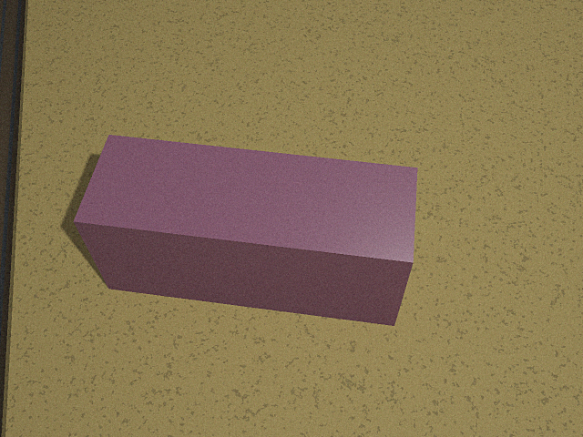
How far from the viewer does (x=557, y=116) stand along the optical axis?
0.260 meters

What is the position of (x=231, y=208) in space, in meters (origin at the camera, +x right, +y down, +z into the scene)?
(-0.017, -0.003, 0.185)

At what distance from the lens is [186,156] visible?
0.643 ft

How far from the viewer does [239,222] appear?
7.16 inches

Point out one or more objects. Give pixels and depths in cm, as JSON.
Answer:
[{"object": "block", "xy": [251, 228], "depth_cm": 18.1}]

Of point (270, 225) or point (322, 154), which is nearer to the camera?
point (270, 225)

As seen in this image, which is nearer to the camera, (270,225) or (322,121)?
(270,225)

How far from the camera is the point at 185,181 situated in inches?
7.50

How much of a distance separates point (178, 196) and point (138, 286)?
4.2 cm

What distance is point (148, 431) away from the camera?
190 millimetres

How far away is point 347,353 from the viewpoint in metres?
0.203

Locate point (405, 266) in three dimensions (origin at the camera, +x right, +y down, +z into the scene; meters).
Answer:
(0.032, 0.013, 0.176)

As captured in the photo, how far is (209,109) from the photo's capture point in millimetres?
263

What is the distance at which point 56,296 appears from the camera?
0.215 meters

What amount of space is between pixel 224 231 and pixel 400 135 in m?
0.104

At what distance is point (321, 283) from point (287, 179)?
1.29 inches

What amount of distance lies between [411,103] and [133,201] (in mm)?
131

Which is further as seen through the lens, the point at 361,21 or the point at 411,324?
the point at 361,21
